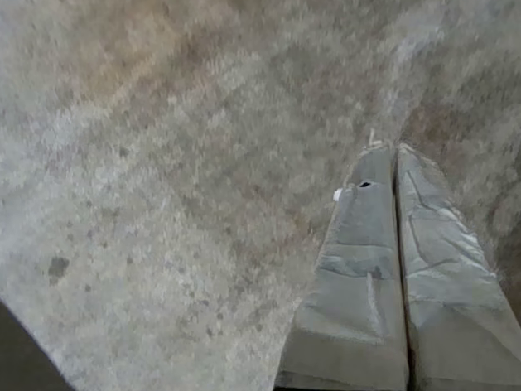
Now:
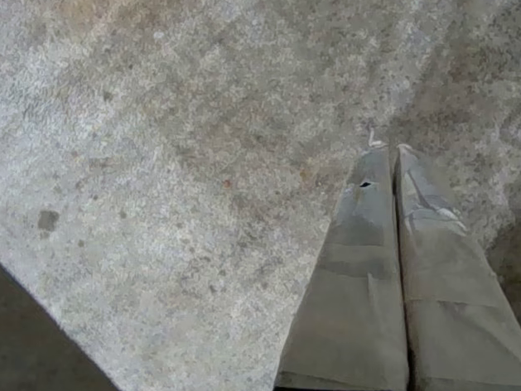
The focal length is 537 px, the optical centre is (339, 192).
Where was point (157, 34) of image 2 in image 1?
[171, 99]
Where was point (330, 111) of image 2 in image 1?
[321, 166]
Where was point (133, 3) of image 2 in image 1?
[152, 73]
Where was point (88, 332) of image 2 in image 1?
[87, 377]
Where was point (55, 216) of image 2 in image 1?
[65, 263]
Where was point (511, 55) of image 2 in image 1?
[477, 117]
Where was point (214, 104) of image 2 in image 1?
[219, 160]
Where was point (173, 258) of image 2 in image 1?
[174, 302]
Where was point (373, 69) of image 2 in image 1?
[359, 130]
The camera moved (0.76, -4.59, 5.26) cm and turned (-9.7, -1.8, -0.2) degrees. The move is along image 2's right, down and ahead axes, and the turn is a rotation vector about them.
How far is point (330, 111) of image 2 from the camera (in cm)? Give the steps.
In image 1: (321, 166)
Lens distortion: small
With the camera's turn undone = (321, 166) rotated by (9.7, 1.8, 0.2) degrees = (338, 73)
Shift in y = 73 - 111 = -38 px
Pixels from centre = 73 - 192 = -119 px
Depth = (focal length * move down - pixels from centre * move ahead) / shift = (537 * (-4.59) - (-119) * 5.26) / (-38) = (-2464.83 - (-625.94)) / (-38) = -1838.89 / (-38) = 48.4 cm
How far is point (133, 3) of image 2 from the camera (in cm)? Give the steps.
In image 1: (152, 73)
Lens distortion: small
With the camera's turn undone = (152, 73) rotated by (9.7, 1.8, 0.2) degrees = (162, -26)
Shift in x = 162 - 133 = 29 px
Pixels from centre = 162 - 339 = -177 px
Depth = (focal length * move right - pixels from centre * move ahead) / shift = (537 * 0.76 - (-177) * 5.26) / 29 = (408.12 - (-931.02)) / 29 = 1339.14 / 29 = 46.2 cm
